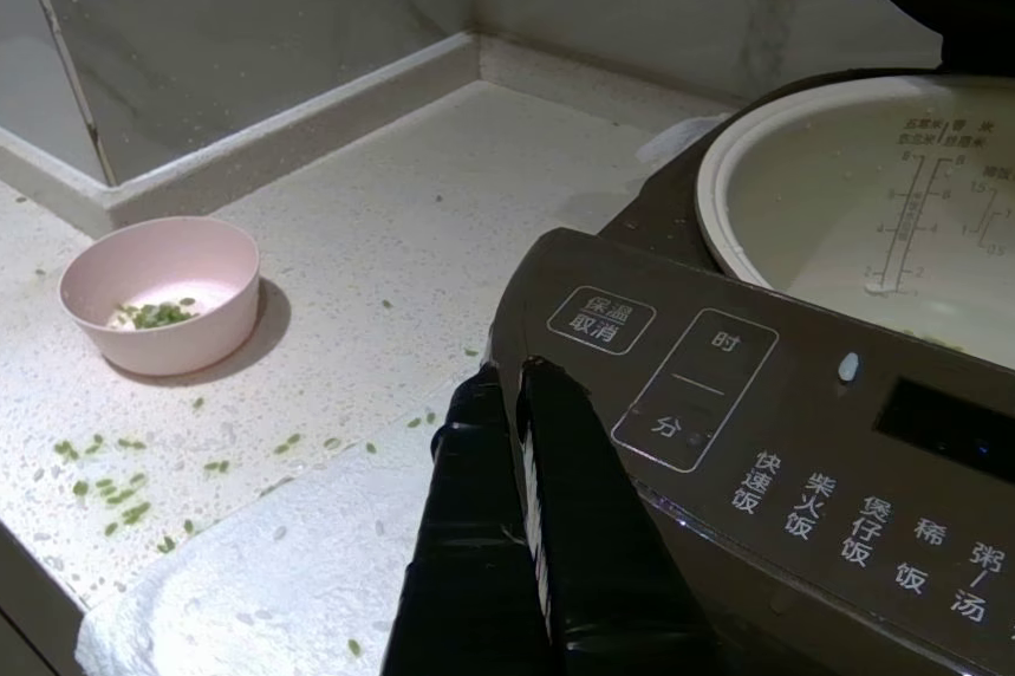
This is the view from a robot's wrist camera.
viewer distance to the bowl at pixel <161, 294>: 50.7 centimeters.
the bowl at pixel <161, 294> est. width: 11.8 centimeters.
